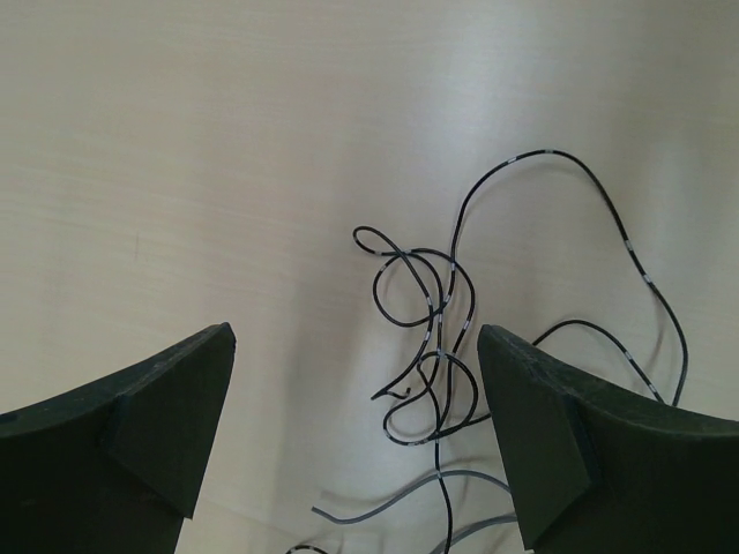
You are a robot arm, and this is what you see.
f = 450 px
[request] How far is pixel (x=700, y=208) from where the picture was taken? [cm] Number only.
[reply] 15.5
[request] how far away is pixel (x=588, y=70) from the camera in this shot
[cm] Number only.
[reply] 16.1
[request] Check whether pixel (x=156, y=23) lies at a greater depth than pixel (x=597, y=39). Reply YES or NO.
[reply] YES
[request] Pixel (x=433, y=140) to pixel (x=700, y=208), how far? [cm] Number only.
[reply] 9.7
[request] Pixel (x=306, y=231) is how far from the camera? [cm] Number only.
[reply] 19.2
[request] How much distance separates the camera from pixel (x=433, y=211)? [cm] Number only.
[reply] 17.8
